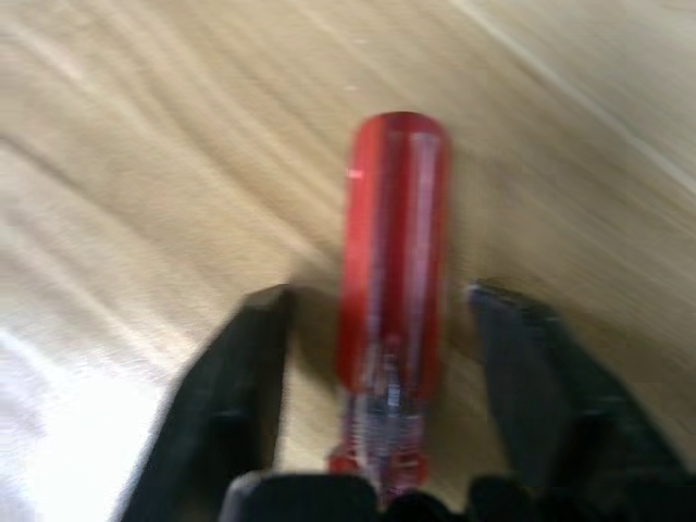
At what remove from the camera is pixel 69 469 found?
0.346 feet

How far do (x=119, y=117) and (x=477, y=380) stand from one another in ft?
0.38

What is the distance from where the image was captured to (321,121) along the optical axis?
0.12 meters

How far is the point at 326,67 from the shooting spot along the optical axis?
11.7cm

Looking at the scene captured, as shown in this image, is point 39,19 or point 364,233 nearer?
point 364,233

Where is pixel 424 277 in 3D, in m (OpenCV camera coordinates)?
(0.017, 0.003, 0.095)

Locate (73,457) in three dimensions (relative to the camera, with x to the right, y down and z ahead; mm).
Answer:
(-68, 48, 106)

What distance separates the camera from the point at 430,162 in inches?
3.96

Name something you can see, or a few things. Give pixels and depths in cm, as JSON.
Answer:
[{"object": "red-handled screwdriver", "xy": [394, 261], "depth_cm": 9.5}]

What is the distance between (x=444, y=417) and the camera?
10.2 centimetres

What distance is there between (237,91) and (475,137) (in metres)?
0.07

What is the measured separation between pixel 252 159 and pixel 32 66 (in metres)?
0.07

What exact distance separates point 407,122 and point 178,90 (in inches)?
2.49

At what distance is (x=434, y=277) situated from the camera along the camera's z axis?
96 mm

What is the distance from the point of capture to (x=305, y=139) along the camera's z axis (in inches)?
4.56

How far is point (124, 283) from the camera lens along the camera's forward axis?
0.11m
